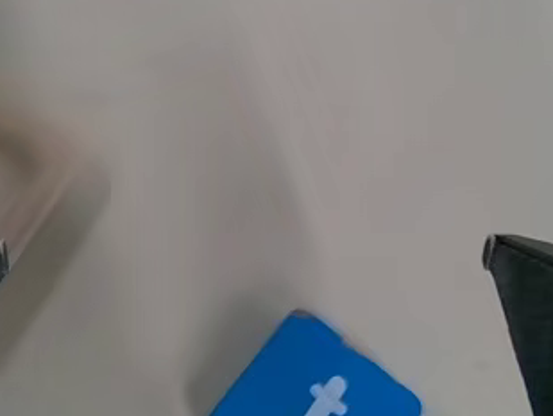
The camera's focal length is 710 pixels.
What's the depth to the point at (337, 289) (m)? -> That's 0.163 metres.
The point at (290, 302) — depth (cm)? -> Close to 15.9 centimetres.
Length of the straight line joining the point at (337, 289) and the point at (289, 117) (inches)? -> Just about 1.9 inches.
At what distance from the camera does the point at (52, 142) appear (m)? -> Depth: 0.165 metres.
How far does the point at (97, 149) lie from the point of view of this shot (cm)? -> I'd estimate 16.7 centimetres.
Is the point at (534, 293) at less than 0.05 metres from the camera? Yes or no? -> No
